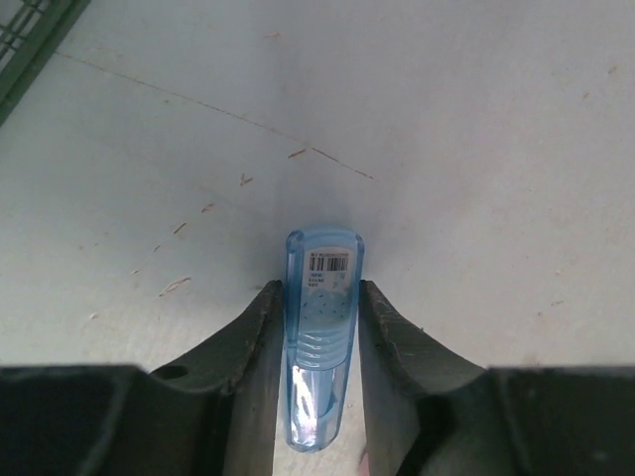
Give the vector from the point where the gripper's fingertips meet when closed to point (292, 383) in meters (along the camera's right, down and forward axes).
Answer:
(-0.012, 0.033, 0.000)

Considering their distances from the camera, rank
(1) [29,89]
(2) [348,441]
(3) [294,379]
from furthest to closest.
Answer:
(2) [348,441]
(3) [294,379]
(1) [29,89]

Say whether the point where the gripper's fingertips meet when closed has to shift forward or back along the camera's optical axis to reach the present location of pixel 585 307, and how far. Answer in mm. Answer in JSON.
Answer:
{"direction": "forward", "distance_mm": 33}

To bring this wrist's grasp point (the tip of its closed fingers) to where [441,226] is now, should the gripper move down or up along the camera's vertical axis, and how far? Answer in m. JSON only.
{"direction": "up", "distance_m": 0.023}

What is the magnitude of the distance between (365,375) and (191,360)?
0.178ft

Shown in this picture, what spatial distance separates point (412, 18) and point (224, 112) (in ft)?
0.231

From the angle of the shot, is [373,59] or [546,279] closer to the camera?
[373,59]

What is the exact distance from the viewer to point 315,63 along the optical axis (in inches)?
5.46

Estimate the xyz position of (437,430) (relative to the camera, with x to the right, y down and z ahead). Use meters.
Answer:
(0.014, 0.023, 0.050)

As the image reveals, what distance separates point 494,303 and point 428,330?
3.0 cm

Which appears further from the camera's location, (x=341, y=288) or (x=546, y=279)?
(x=546, y=279)

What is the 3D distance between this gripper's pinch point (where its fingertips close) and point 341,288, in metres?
0.011

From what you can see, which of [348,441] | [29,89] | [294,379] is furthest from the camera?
[348,441]

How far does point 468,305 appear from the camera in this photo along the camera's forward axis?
0.169 metres

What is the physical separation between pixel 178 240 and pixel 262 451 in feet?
0.271

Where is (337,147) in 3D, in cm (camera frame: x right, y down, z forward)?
(0.7, -3.1, 14.6)

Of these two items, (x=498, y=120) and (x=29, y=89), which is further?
(x=498, y=120)

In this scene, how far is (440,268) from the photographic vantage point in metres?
0.163

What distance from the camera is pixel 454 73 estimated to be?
0.489ft

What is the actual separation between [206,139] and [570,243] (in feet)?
0.489

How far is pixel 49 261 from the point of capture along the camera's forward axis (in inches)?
5.30

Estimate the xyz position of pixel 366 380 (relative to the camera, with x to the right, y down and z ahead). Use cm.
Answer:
(1.3, 3.8, 11.3)

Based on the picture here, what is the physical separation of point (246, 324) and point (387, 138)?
0.083 metres

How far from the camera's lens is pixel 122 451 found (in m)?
0.034

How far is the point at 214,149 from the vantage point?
0.453ft

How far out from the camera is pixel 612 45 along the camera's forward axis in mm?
159

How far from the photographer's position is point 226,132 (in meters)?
0.138
